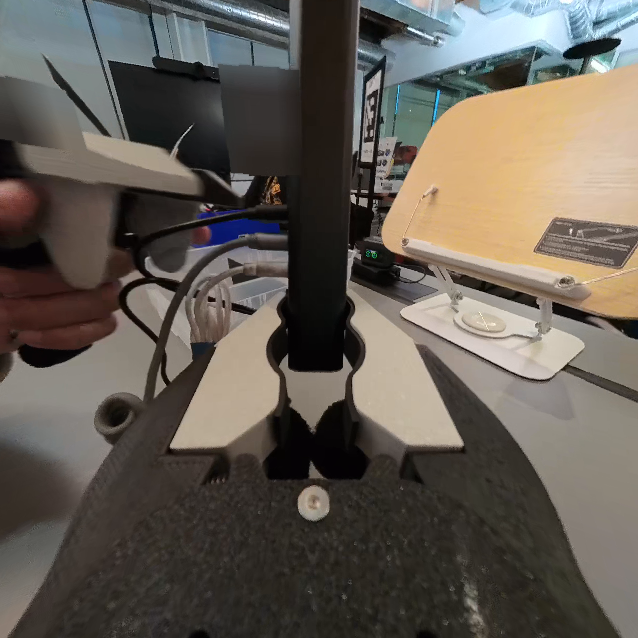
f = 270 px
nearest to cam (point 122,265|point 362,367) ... Point 362,367
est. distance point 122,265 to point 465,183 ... 15.9 inches
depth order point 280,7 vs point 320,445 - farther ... Point 280,7
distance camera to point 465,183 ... 14.2 inches
